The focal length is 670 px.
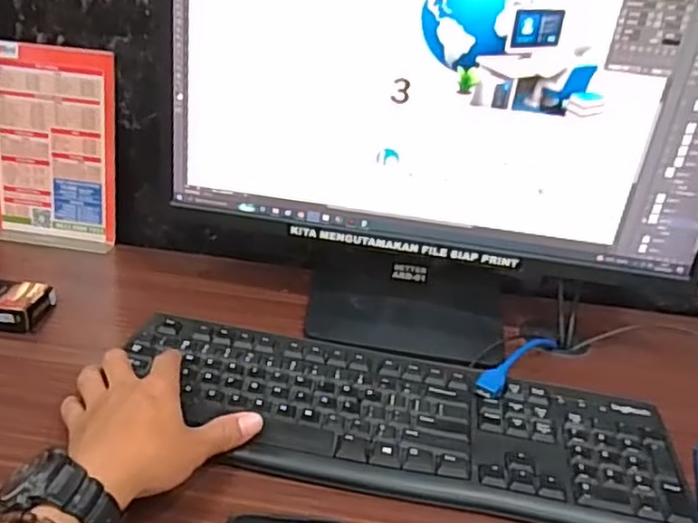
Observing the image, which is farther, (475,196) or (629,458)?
(475,196)

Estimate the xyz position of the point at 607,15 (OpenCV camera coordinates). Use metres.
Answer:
(0.199, -0.190, 0.553)

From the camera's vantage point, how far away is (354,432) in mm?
491

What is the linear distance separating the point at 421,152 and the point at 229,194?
7.34 inches

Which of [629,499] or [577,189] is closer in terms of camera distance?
[629,499]

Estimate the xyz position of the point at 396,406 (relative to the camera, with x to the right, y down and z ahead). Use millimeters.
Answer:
(36, 113, 525)

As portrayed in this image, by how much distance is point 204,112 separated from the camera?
623mm

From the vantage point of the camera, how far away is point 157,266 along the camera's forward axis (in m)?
0.742

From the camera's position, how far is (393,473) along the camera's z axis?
467 mm

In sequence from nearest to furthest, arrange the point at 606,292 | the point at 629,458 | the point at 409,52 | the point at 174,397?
the point at 174,397 < the point at 629,458 < the point at 409,52 < the point at 606,292

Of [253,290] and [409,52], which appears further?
[253,290]

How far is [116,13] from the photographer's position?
26.88 inches

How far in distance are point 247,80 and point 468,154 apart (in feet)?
0.681

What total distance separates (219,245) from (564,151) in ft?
1.294

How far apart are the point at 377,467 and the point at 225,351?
6.74 inches

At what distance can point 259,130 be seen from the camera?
0.625 m

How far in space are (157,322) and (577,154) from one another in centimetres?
39.5

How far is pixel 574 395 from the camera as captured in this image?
0.569 m

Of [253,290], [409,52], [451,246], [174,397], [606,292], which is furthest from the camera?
[606,292]

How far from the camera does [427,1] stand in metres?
0.561

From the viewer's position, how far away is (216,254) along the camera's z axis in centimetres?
79.1

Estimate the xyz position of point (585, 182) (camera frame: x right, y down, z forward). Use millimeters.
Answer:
(203, -68, 607)

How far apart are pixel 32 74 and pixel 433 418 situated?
0.553 meters
